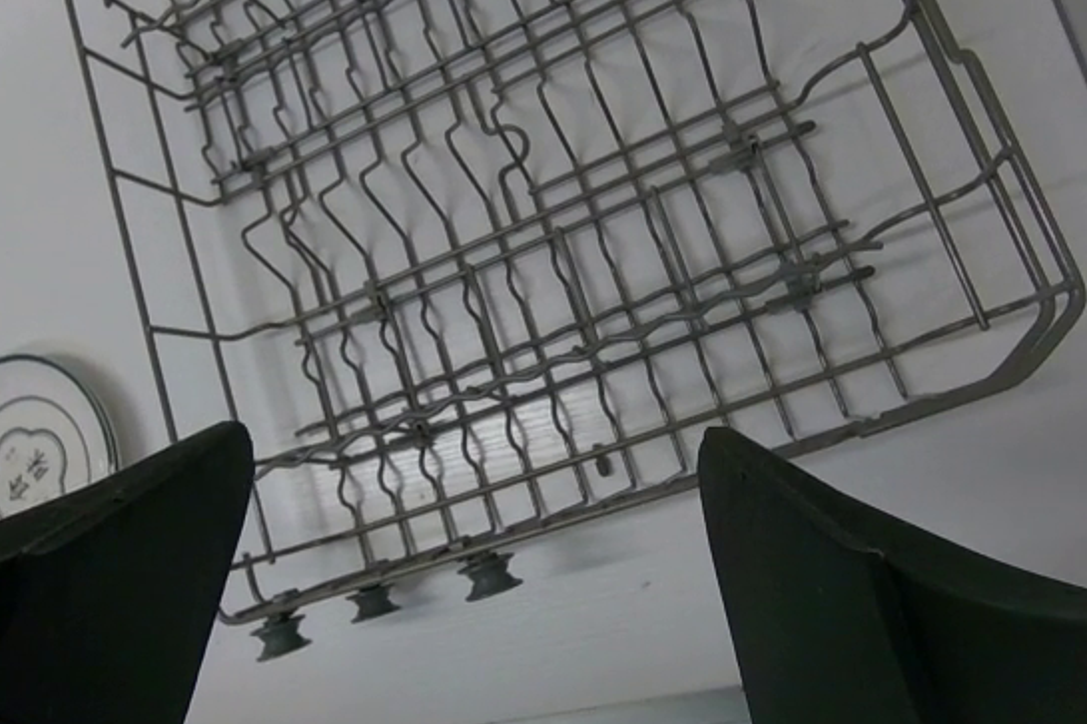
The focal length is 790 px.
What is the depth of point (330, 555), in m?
0.489
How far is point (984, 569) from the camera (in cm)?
8.0
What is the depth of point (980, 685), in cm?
6.0
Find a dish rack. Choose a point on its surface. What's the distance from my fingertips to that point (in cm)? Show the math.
Where the fingertips would meet: pixel (471, 442), depth ≈ 14.9 cm
Dish rack: pixel (517, 178), depth ≈ 46.7 cm
Ahead = object depth − fingertip depth = 46.7 − 14.9 = 31.8 cm
Right of the fingertips ≈ 1.5 cm
Down from the fingertips ≈ -11.6 cm
Distance = √(ahead² + right² + down²) = √(31.8² + 1.5² + (-11.6)²) = 33.9 cm
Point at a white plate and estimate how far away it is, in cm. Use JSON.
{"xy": [20, 437], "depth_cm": 56.6}
